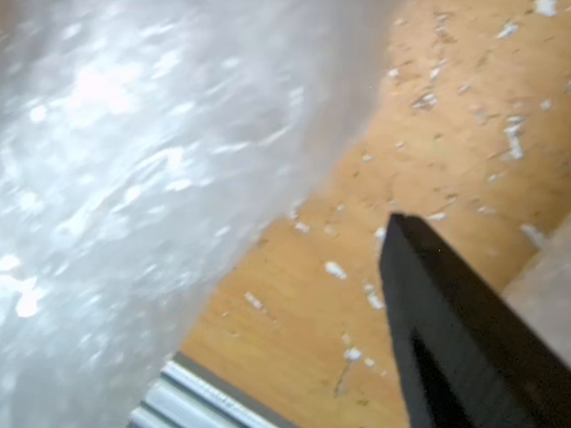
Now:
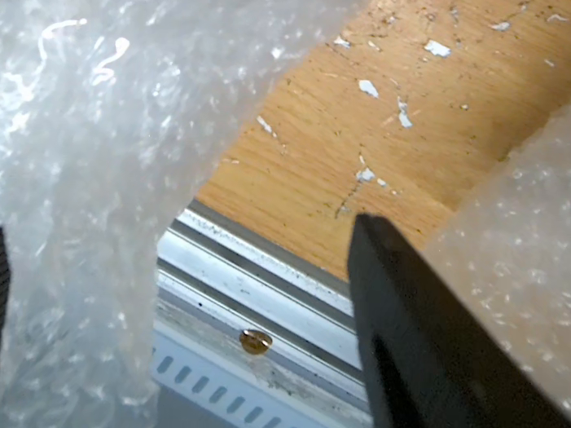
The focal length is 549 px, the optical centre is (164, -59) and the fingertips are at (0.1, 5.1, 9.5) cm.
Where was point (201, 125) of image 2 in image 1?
[136, 333]
